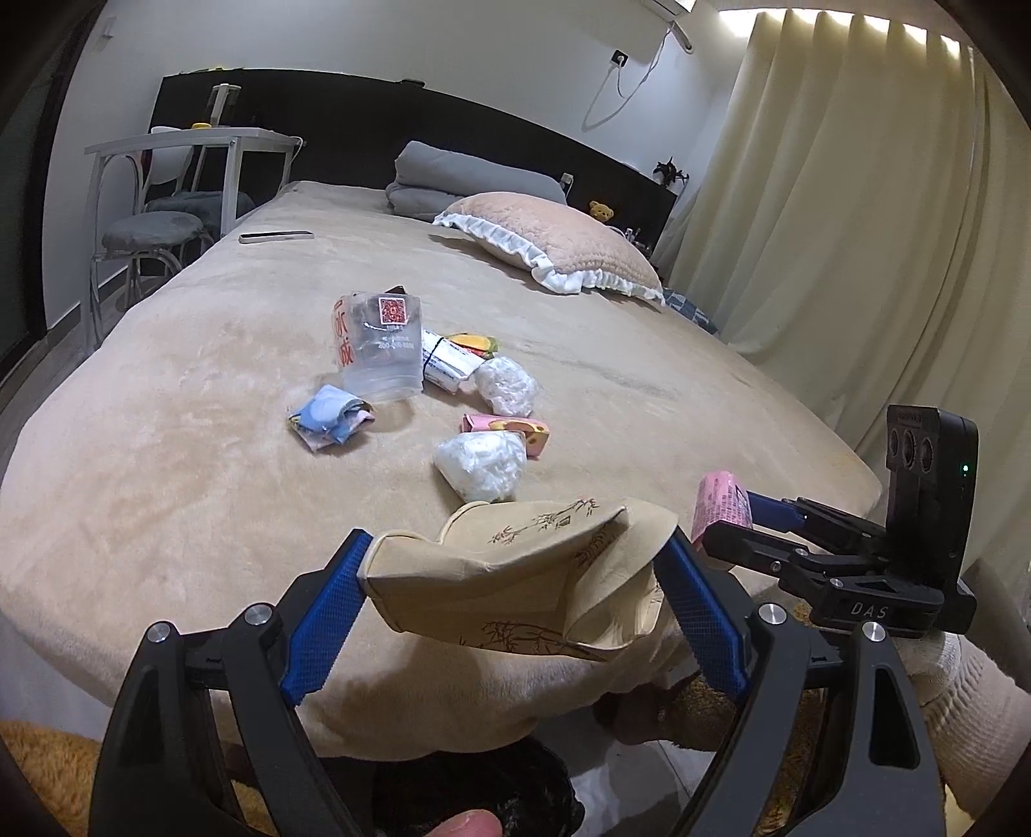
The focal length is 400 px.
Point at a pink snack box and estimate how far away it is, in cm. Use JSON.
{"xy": [535, 431], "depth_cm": 30.2}
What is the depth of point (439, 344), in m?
0.33
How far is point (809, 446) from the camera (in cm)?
67.3
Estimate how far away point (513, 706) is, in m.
0.19
